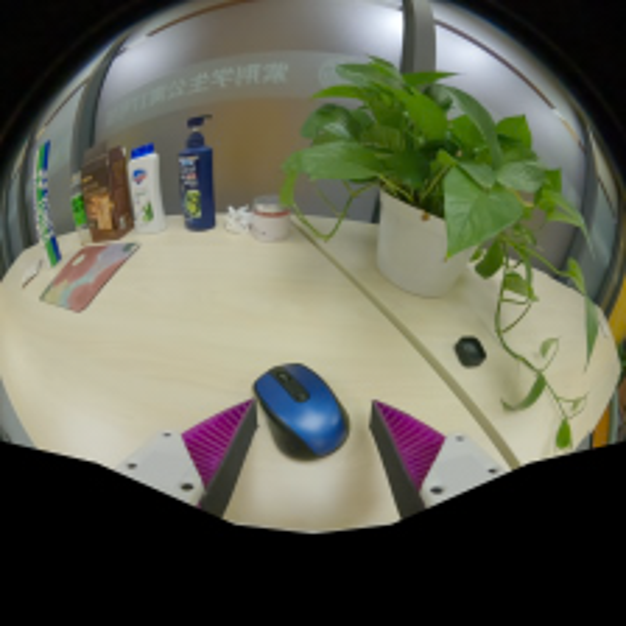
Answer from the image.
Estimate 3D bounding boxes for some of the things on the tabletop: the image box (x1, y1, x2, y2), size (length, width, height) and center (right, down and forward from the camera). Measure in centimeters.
blue computer mouse: [254, 363, 349, 458]; [8.4, 5.3, 3.8]; [-1.1, 8.2, 18.9] cm

